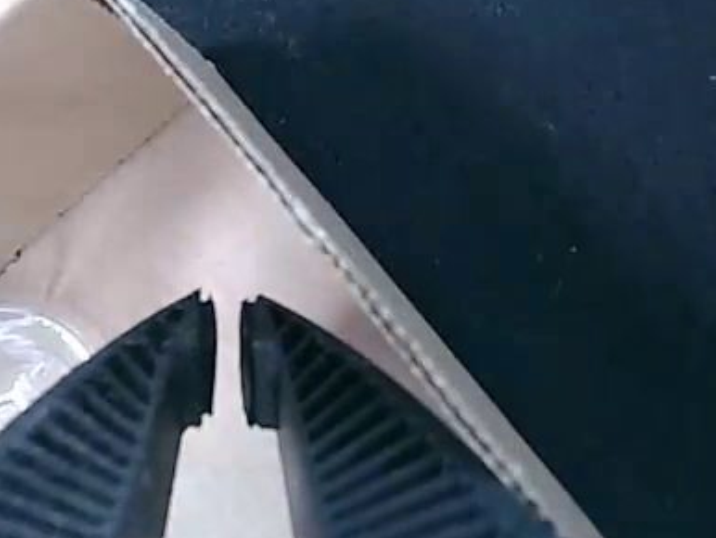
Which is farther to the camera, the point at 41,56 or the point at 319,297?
the point at 319,297

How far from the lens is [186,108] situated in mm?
151

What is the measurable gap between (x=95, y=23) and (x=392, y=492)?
7.4 centimetres

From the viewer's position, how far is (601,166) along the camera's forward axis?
0.435ft

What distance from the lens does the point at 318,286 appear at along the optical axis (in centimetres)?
14.6

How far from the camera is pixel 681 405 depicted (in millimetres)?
129

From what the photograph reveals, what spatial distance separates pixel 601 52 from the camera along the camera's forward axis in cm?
13.3

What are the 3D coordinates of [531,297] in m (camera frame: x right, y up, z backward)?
(0.027, -0.004, -0.134)

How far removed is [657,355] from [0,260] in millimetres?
116

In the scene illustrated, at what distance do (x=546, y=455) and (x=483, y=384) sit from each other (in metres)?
0.01

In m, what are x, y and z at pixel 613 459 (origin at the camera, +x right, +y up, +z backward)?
(0.037, -0.028, -0.131)

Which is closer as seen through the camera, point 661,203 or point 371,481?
point 371,481

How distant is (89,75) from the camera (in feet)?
0.41

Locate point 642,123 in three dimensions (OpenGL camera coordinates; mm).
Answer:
(43, 22, -131)

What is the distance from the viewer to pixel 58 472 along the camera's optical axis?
9.4cm

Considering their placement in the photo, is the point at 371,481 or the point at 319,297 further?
the point at 319,297

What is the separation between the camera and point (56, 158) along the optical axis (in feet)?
0.46

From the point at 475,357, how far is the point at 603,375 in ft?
0.06

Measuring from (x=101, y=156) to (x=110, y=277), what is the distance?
0.02 metres

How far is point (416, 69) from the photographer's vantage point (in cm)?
13.9

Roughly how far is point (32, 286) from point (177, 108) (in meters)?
0.04
